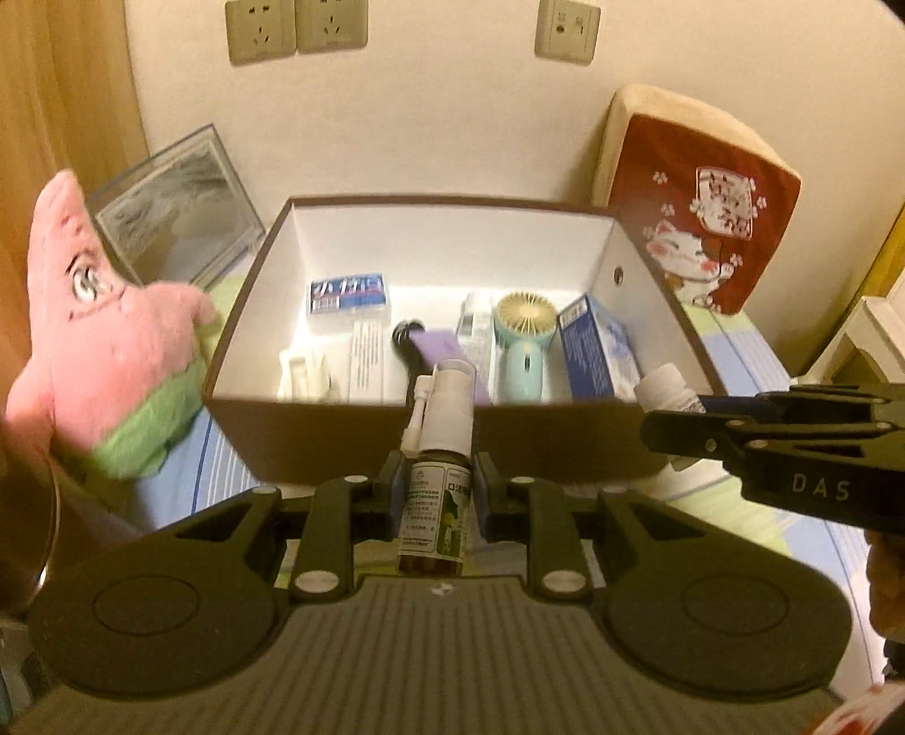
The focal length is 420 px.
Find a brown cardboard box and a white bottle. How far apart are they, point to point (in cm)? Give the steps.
Brown cardboard box: at (435, 249), depth ≈ 42.8 cm
White bottle: at (475, 335), depth ≈ 39.9 cm
Offset in the image plane ≈ 10.0 cm
Depth offset = 42.8 - 39.9 = 2.9 cm
Straight-line distance = sqrt(offset in the image plane^2 + depth offset^2) = sqrt(10.0^2 + 2.9^2) = 10.4 cm
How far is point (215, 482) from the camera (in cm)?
30.0
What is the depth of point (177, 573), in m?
0.054
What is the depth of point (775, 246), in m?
0.377
